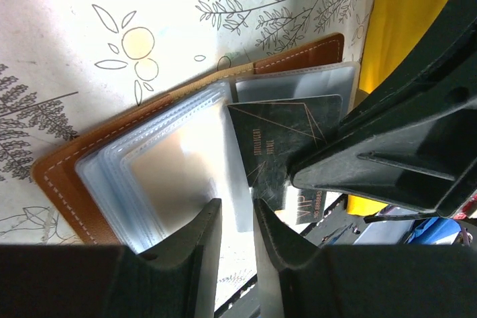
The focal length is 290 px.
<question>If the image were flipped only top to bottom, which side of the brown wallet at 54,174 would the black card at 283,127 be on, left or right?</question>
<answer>right</answer>
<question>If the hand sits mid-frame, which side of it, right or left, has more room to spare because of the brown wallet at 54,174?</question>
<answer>right</answer>
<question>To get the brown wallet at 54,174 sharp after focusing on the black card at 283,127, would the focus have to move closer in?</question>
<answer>yes</answer>
